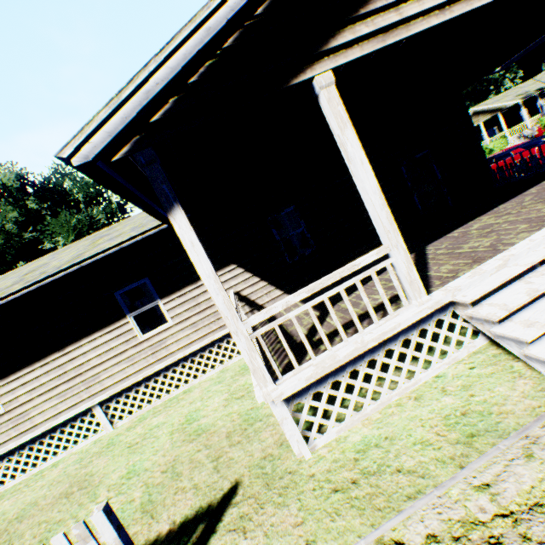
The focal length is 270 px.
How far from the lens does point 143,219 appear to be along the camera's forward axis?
950 cm

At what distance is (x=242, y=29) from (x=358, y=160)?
7.15 ft

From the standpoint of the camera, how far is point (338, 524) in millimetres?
2764

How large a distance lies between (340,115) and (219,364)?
7437mm

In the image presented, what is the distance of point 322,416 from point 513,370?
2664 mm

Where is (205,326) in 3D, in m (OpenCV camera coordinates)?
(-2.04, 1.65, 8.34)

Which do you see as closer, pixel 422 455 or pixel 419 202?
pixel 422 455

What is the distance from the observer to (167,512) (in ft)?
13.1

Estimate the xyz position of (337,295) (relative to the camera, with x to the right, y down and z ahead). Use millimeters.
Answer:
(1566, 542, 6551)

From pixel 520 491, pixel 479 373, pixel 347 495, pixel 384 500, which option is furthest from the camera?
pixel 479 373

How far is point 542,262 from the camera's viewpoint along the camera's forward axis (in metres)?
4.11

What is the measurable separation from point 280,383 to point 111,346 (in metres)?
6.44

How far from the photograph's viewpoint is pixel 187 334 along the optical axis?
27.1 ft

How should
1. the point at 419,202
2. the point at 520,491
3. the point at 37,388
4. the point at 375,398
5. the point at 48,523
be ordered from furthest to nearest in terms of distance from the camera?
the point at 419,202 → the point at 37,388 → the point at 48,523 → the point at 375,398 → the point at 520,491

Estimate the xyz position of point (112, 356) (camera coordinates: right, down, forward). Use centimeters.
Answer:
(-465, 244, 794)

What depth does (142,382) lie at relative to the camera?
8188 mm

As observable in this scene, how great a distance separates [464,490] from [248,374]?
210 inches

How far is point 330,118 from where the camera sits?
370 cm

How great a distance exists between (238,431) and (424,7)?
23.9 feet

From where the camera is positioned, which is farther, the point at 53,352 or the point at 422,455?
the point at 53,352

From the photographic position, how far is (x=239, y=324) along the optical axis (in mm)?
3508

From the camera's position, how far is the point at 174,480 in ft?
15.1

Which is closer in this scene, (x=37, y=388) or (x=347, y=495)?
(x=347, y=495)
